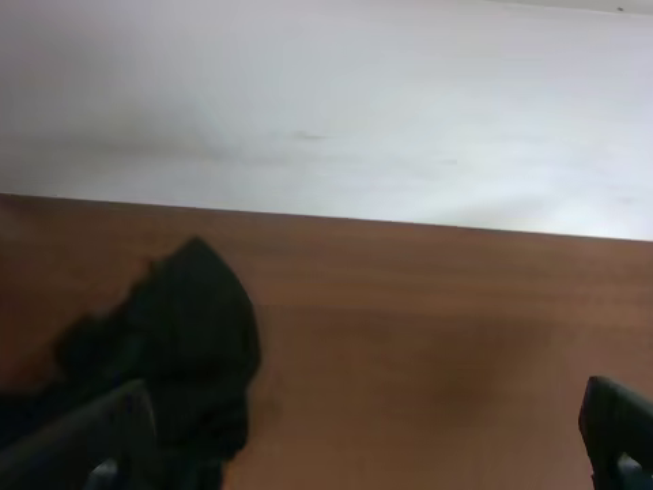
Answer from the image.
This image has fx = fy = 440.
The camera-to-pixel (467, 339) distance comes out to 23.2in.
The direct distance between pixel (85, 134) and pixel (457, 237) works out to 21.0in.
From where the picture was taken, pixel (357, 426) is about 21.1in away.
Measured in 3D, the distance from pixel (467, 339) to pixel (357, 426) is 7.4in.
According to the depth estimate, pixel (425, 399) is 21.6in from the camera.
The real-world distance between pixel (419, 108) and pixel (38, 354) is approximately 22.1in.
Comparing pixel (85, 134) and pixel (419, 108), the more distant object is pixel (85, 134).
